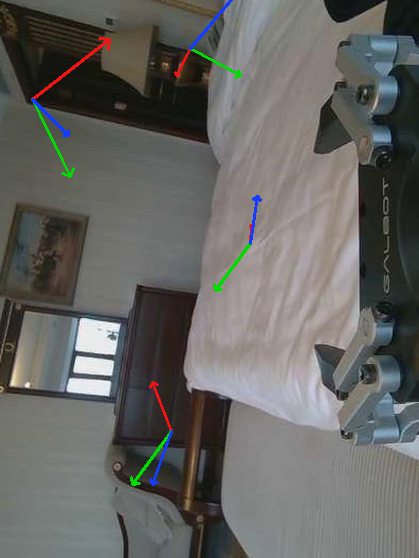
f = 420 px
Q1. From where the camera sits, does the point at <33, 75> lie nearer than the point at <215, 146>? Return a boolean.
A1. False

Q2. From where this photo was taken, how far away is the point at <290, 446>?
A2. 1.0 m

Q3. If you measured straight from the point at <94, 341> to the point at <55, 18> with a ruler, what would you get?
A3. 2.3 m

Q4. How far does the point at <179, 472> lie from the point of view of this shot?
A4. 3.2 m

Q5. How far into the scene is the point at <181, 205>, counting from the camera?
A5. 3.9 m

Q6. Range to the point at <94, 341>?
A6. 3.5 m

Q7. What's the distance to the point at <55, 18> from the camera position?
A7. 2.7 m

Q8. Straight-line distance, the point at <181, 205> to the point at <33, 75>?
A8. 1.7 m

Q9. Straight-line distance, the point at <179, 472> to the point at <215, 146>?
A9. 2.5 m

